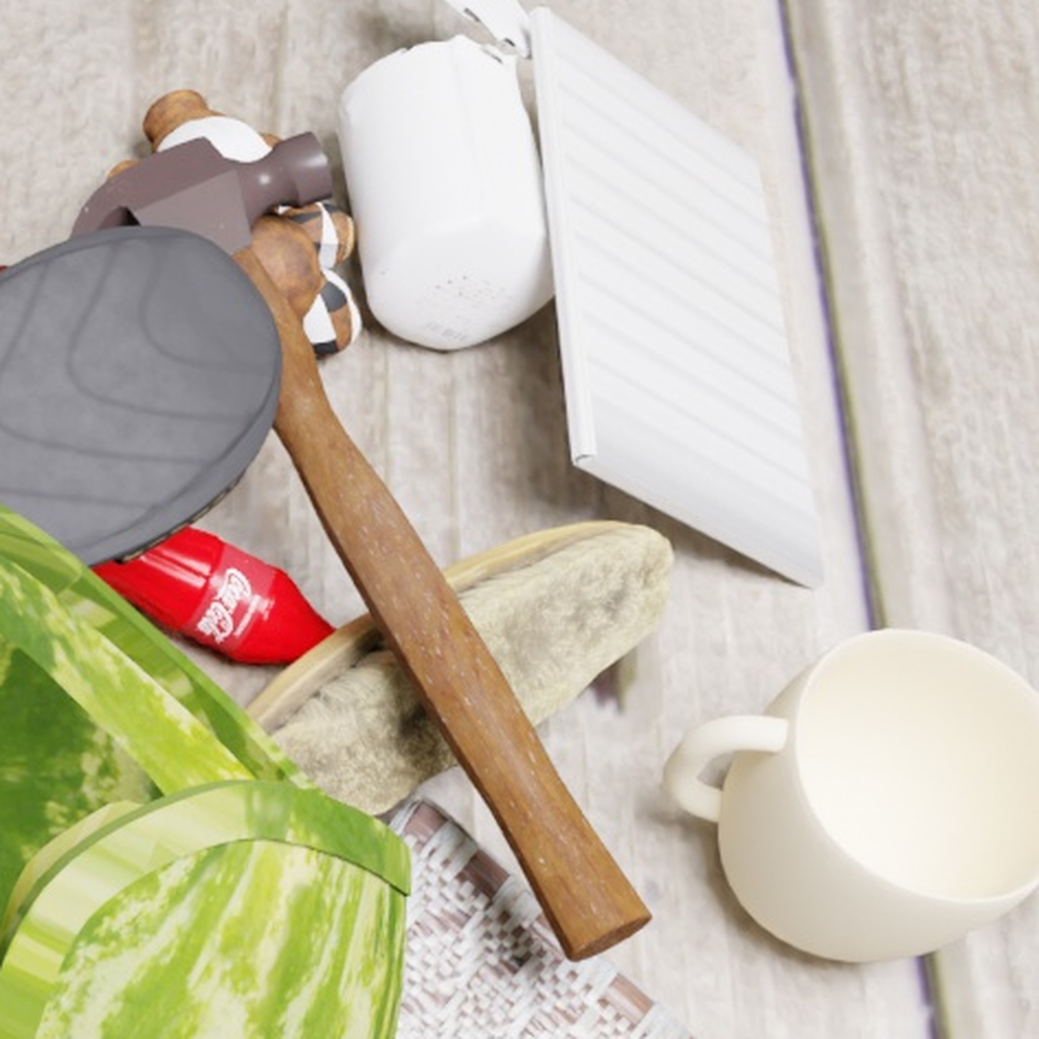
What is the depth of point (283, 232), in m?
0.745
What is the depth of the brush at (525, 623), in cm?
69.7
